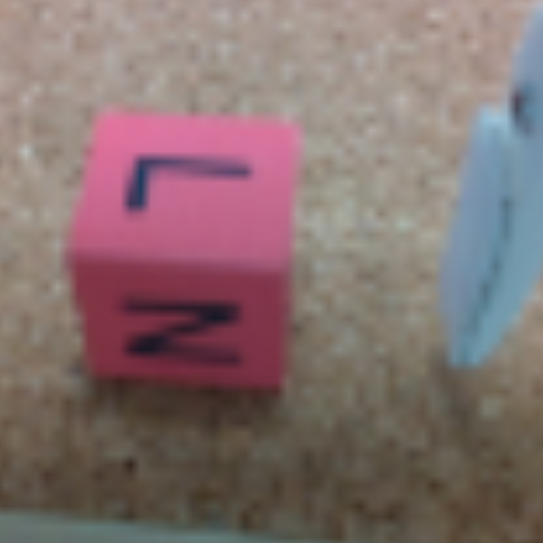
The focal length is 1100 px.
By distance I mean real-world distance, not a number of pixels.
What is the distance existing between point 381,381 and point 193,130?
2.21 inches

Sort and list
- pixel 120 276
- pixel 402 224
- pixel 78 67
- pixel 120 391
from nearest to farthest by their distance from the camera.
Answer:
pixel 120 276, pixel 120 391, pixel 402 224, pixel 78 67

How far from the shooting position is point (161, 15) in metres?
0.27

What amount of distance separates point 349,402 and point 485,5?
125 millimetres

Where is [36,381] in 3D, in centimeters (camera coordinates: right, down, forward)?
(-4.3, 2.0, 19.8)

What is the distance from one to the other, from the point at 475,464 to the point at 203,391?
0.05m

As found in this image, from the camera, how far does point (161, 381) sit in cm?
19.6

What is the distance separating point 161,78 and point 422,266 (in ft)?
0.27

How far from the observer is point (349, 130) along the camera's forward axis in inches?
9.62

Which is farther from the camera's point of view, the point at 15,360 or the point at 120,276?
the point at 15,360

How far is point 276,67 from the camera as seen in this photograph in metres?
0.26

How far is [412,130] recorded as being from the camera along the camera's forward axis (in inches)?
9.63

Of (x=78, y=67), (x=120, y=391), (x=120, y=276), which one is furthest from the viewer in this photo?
(x=78, y=67)

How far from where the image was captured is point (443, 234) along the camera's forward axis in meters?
0.22

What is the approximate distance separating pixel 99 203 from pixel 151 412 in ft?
0.13

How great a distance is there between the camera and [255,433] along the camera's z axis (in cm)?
19.1

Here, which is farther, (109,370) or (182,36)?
(182,36)

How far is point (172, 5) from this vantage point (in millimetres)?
275

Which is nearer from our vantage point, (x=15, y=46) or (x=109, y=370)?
(x=109, y=370)

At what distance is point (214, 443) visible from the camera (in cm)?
19.0

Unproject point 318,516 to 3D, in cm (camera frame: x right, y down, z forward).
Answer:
(0.8, 4.1, 18.1)

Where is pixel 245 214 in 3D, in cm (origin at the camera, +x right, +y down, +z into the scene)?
(-0.4, -0.9, 17.7)

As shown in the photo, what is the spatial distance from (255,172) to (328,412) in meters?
0.04
